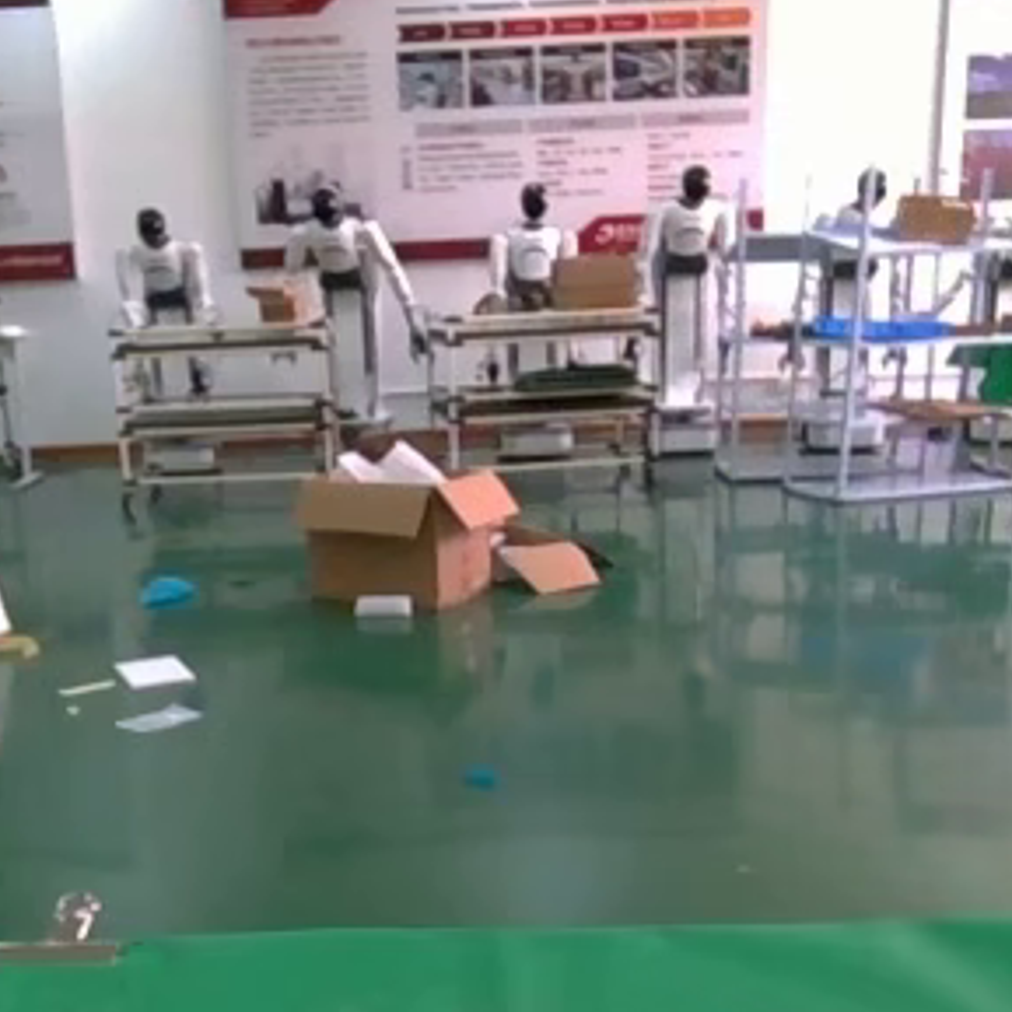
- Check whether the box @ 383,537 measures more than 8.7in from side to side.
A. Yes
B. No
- A. Yes
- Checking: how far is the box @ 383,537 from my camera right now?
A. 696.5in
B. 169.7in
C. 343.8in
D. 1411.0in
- B. 169.7in
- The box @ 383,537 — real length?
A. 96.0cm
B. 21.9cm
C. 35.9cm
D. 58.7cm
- D. 58.7cm
